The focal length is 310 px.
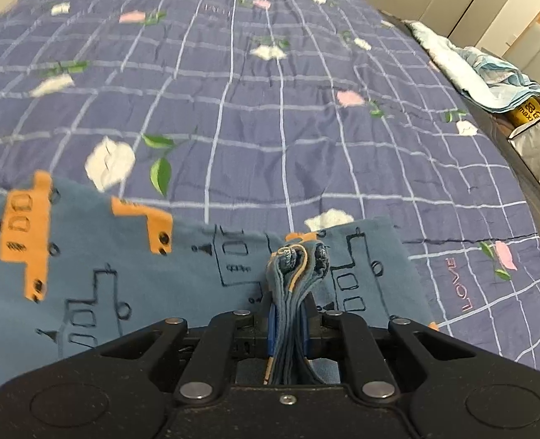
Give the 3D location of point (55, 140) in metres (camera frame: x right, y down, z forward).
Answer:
(-0.198, -0.072, 0.230)

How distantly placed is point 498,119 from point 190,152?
1.000m

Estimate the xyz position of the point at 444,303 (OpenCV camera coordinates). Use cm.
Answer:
(15.7, 7.6, 24.2)

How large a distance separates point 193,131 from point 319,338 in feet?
0.791

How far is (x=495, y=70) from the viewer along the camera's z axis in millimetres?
874

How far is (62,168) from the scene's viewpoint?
218 mm

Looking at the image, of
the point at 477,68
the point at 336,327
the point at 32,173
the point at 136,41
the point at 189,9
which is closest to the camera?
the point at 336,327

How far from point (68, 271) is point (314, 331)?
0.566 ft

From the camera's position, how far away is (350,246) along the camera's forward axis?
0.795 ft

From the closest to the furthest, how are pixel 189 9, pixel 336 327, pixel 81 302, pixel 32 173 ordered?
pixel 336 327 < pixel 81 302 < pixel 32 173 < pixel 189 9

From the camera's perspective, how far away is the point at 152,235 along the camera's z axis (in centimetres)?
21.2

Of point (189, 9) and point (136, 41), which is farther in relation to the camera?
point (189, 9)

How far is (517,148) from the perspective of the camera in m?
0.683

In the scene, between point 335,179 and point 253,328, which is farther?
point 335,179

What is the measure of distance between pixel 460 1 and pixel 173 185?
2.290 m

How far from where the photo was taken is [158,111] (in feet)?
0.941

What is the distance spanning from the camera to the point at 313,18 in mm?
555

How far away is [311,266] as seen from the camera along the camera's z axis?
0.493 ft

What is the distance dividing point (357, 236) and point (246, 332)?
0.554 feet

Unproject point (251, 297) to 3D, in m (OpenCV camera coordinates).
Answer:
(-0.013, 0.054, 0.210)

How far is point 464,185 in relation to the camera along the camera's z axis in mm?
373

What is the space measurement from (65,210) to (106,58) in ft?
0.784

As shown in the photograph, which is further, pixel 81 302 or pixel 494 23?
pixel 494 23
